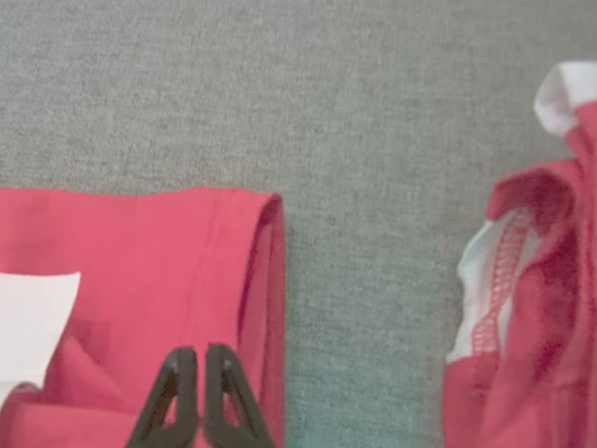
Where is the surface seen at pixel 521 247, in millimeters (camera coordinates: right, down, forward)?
(53, 7, 139)

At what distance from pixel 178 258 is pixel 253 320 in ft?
0.093

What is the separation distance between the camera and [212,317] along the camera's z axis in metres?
0.128

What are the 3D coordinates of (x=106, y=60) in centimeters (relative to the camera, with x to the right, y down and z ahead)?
(-7.3, -6.3, 19.9)

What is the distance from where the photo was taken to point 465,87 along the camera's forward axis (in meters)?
0.196

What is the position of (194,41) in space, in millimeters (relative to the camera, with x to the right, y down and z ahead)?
(-40, -68, 205)

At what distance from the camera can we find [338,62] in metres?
0.200

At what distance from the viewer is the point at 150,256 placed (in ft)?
0.472

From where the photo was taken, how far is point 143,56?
0.200 meters

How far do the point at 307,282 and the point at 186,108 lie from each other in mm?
78

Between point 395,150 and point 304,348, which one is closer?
point 304,348

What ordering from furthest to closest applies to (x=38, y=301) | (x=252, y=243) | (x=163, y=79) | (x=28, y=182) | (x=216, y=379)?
1. (x=163, y=79)
2. (x=28, y=182)
3. (x=252, y=243)
4. (x=38, y=301)
5. (x=216, y=379)

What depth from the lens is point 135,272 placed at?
14.1 centimetres

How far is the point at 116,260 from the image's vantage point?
5.67 inches

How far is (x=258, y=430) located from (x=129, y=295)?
7.4 cm

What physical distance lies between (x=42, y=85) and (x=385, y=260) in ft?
0.463

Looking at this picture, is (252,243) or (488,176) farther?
(488,176)

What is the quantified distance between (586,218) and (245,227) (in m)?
0.076

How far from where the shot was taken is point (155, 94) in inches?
7.48

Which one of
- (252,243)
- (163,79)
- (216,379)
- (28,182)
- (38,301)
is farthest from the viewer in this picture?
(163,79)

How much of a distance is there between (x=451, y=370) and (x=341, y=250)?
0.046 m

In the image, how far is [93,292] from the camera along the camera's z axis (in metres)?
0.138

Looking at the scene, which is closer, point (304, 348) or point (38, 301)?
point (38, 301)
